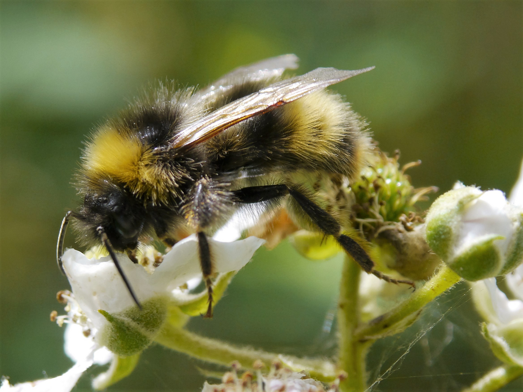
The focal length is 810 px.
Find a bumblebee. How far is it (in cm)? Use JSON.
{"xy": [218, 161], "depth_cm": 4.1}
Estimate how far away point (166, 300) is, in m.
0.041
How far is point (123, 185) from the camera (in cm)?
3.9
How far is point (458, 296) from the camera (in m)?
0.041
